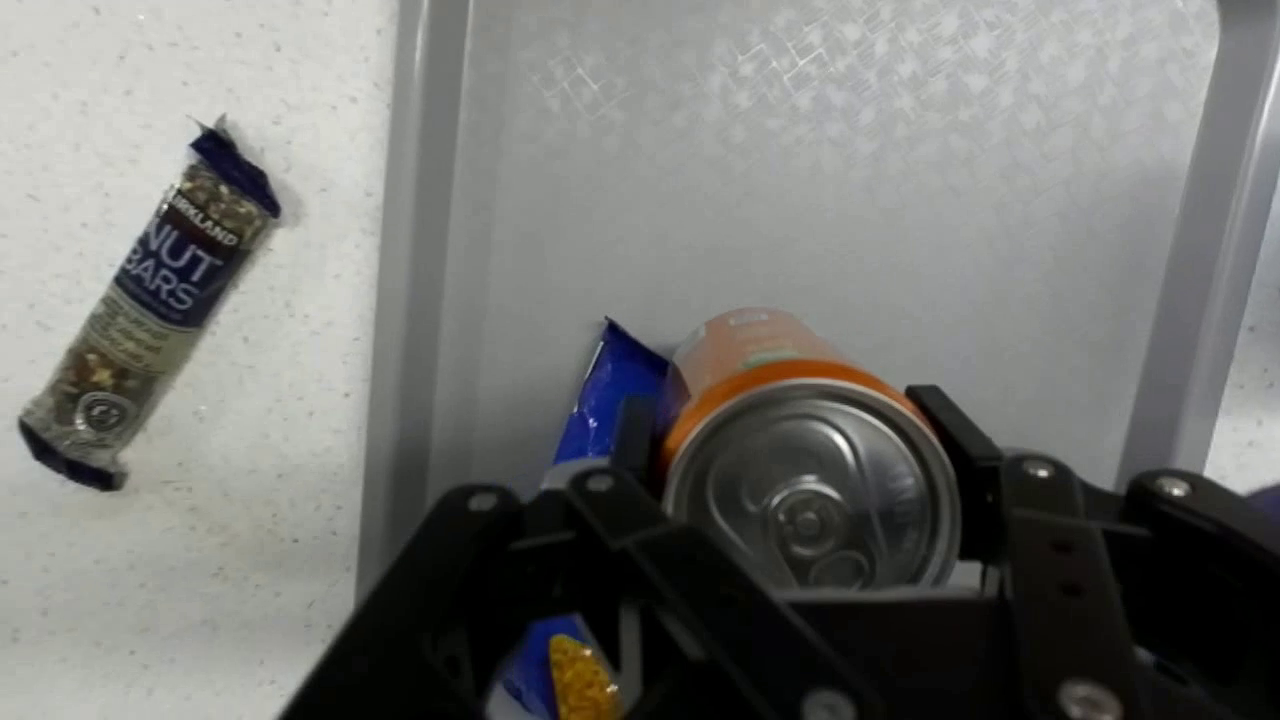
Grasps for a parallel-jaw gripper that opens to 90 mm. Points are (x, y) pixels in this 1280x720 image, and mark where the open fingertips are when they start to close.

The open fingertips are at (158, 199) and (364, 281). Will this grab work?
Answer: No

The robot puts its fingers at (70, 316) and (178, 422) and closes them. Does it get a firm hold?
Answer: Yes

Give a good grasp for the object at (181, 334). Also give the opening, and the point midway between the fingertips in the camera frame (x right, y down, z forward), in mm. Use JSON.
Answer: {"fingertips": [[101, 275], [216, 360]], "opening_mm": 55, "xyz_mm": [-193, -13, 289]}

